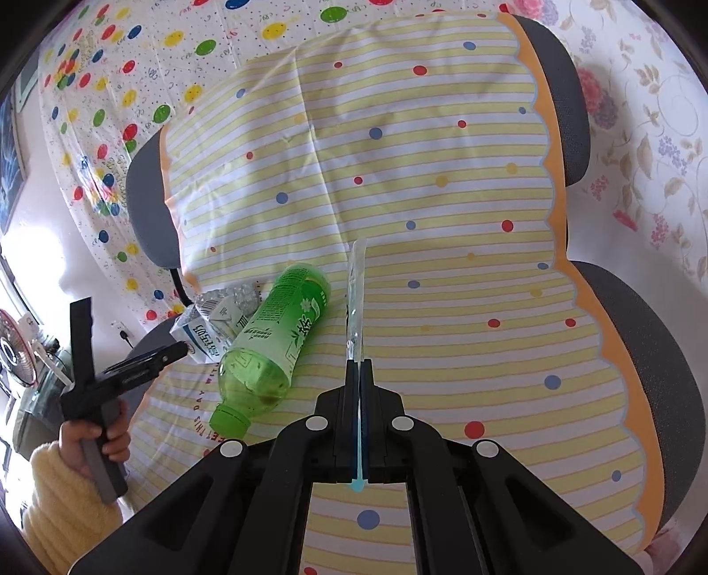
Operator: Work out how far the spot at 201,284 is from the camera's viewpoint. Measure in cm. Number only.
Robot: 42.2
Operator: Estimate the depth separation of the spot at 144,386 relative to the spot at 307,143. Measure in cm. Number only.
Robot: 4.2
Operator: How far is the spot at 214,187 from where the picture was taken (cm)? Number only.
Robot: 32.2
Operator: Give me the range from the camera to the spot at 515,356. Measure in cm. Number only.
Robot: 20.9
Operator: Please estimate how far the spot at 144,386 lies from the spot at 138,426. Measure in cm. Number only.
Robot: 8.3
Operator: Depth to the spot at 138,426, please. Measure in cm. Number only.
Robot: 25.4
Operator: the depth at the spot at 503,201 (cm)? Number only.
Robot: 27.8
